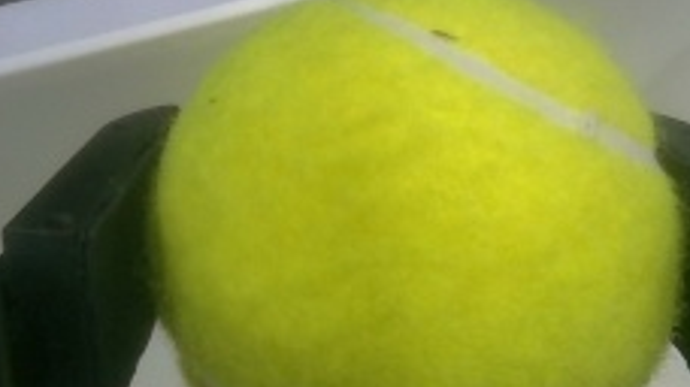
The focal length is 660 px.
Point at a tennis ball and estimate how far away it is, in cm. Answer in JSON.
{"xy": [416, 228], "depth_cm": 6.8}
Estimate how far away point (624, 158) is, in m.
0.075
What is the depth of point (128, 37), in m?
0.109
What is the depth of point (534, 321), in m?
0.068
